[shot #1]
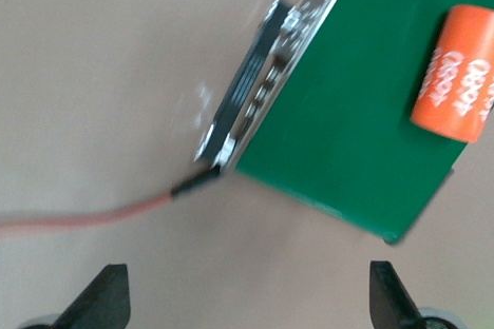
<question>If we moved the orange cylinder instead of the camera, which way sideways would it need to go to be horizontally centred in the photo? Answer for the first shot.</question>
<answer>Left.</answer>
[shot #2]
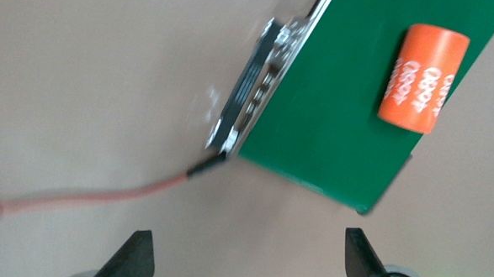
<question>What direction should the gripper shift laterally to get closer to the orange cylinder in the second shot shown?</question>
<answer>Right.</answer>
